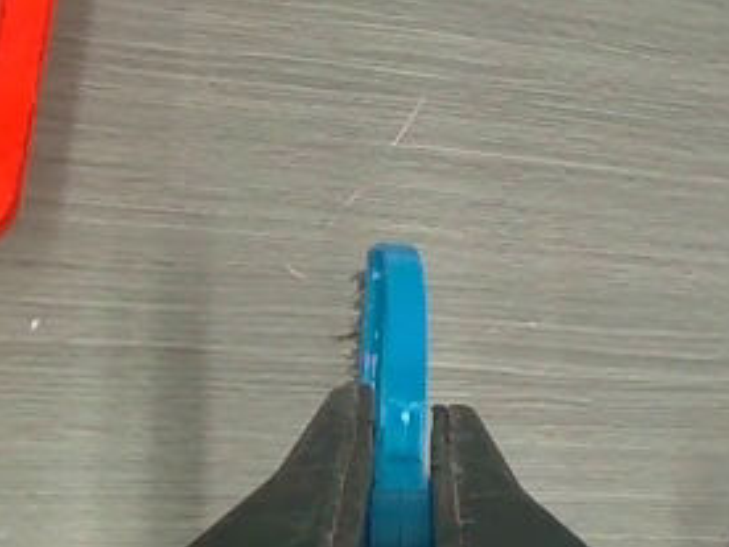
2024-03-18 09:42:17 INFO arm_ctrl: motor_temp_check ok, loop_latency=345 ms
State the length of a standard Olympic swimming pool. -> 50 metres
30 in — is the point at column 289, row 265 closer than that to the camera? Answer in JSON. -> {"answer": true}
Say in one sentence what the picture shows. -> A close-up view of a dark gripper grasping a slim blue object above a streaky greyish surface, with part of a red object at the edge.
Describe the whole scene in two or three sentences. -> Two dark gripper fingers hold a narrow, glossy blue object upright in the frame, with some dark bristle-like bits along its left side. Beneath it is a grey-brown surface with fine streaks and a few pale scratches. Part of a bright red object shows at the upper left edge.
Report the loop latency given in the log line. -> 345 ms
